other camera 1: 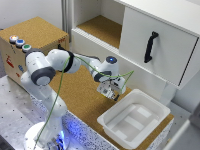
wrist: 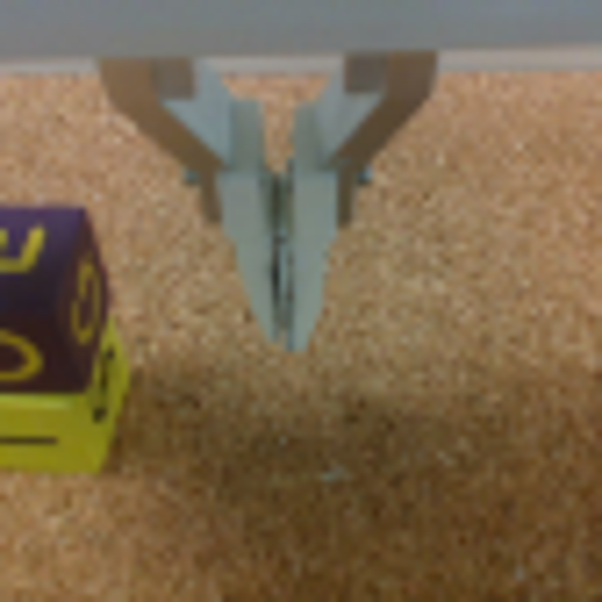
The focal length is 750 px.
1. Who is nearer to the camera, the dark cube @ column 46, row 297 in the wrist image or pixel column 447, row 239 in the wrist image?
The dark cube @ column 46, row 297 in the wrist image is in front.
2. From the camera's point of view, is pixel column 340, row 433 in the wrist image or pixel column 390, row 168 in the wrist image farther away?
That's pixel column 390, row 168 in the wrist image.
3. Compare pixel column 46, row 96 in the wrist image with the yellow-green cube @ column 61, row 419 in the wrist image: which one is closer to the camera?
The nearer one is the yellow-green cube @ column 61, row 419 in the wrist image.
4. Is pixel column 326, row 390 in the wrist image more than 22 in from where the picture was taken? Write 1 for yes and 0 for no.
0
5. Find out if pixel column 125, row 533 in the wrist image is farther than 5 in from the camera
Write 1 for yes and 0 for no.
1
